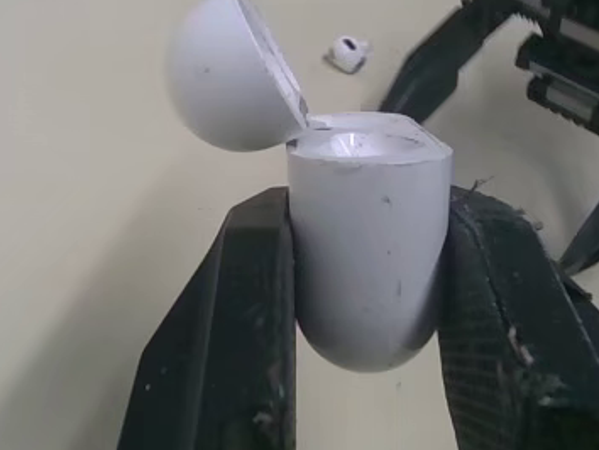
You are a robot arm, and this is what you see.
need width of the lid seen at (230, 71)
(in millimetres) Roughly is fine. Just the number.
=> 15
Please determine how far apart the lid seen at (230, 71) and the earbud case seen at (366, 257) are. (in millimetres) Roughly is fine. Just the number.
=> 27
